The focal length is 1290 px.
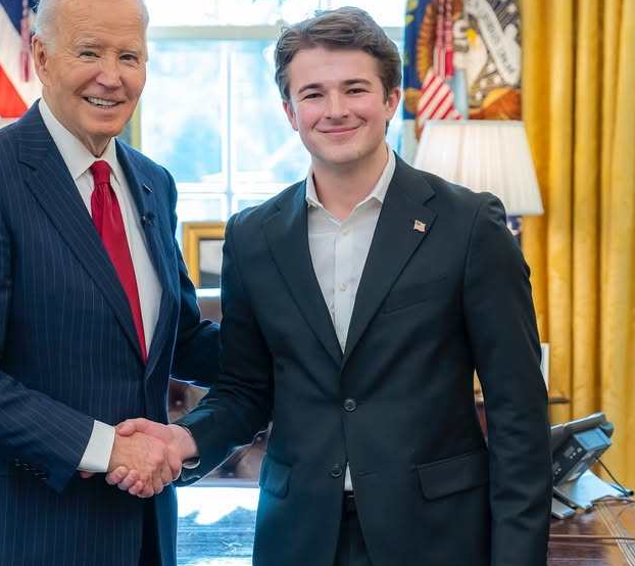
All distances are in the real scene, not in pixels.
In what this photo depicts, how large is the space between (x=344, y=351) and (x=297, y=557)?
12.0 inches

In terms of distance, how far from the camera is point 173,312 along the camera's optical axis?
79.2 inches

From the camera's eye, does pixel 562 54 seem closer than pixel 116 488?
No

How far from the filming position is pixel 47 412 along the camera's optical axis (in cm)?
181

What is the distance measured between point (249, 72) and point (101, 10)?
9.74 ft

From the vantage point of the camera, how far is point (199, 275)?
4.56 m

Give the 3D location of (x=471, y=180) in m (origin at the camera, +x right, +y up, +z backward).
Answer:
(0.48, 0.32, -4.13)

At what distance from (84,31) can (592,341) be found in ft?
9.98

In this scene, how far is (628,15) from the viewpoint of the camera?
452 cm

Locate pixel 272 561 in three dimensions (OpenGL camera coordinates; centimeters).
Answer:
(-7, -41, -189)

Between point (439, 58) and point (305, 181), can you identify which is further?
point (439, 58)

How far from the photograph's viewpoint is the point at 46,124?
1990 millimetres

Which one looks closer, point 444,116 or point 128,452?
point 128,452

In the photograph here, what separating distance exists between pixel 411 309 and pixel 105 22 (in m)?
0.63

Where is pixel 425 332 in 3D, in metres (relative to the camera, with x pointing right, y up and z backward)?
(0.15, -0.07, -1.83)

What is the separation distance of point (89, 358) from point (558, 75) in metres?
3.04

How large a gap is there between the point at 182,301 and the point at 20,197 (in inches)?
17.8

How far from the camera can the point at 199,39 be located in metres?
4.79

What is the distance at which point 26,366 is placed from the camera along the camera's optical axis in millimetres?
1893

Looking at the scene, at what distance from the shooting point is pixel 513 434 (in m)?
1.82

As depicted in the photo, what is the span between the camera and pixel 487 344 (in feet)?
6.02
